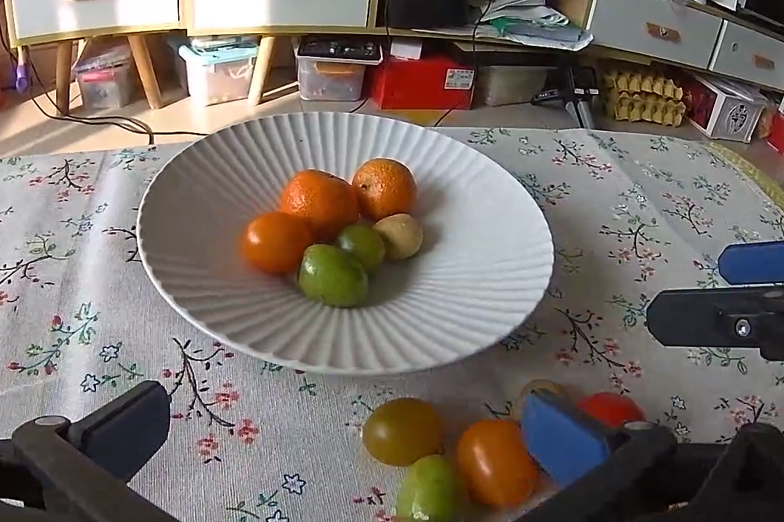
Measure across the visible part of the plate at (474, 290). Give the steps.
True span: about 20.0 cm
Opposite edges: (136, 227), (553, 262)
Span in the image = sqrt((553 - 136)^2 + (262 - 227)^2) = 418 px
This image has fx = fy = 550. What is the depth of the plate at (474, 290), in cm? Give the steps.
Distance from the camera = focal length * true span / span in the image = 550 * 20.0 / 418 = 26.3 cm
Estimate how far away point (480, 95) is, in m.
1.263
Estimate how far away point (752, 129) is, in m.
1.386
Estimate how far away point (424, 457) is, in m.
0.203
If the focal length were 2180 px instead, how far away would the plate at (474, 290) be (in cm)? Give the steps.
Distance from the camera = focal length * true span / span in the image = 2180 * 20.0 / 418 = 104.3 cm
